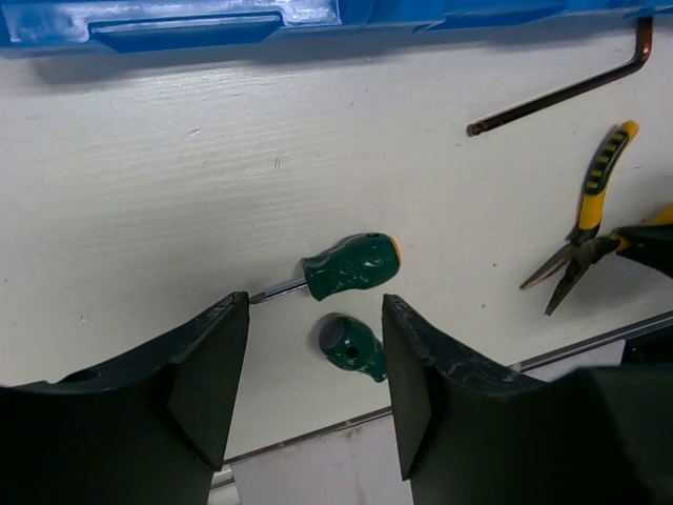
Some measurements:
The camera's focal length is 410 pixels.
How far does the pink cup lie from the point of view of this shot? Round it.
Pink cup not visible
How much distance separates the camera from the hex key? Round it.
29cm
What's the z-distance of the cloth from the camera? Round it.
Not in view
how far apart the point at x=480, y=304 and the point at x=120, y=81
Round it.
29cm
